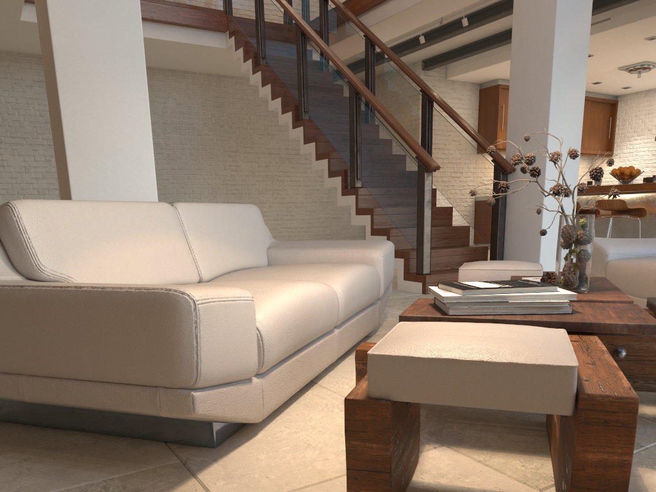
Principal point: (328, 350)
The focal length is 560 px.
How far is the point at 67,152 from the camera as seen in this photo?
2.85 m

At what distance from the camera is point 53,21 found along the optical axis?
2716 mm

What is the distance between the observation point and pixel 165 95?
8506 millimetres

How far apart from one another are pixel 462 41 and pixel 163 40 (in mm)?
4154

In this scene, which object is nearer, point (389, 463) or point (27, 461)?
point (389, 463)

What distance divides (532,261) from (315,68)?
3.00 m

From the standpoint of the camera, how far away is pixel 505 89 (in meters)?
9.44

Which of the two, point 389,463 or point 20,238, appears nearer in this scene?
point 389,463

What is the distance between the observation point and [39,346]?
1491 mm

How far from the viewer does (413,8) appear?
6.16m

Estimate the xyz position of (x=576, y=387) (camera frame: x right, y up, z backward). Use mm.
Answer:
(477, -72, -1071)

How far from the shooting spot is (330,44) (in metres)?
7.04

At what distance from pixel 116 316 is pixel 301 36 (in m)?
5.55

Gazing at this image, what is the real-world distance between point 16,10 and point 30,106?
186cm

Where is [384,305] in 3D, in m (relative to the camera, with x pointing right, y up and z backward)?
(0.33, 0.26, -3.32)

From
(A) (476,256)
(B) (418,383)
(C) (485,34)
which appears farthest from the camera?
(C) (485,34)

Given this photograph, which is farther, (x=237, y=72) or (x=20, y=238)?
(x=237, y=72)

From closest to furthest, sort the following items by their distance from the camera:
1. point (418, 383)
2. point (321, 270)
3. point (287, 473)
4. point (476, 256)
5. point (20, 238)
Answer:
1. point (418, 383)
2. point (287, 473)
3. point (20, 238)
4. point (321, 270)
5. point (476, 256)

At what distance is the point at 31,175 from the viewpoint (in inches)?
307

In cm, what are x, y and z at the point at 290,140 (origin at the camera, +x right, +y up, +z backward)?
(-65, 364, -970)

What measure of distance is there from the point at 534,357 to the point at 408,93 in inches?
221

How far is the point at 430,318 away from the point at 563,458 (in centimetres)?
58

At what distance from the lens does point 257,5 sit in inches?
259
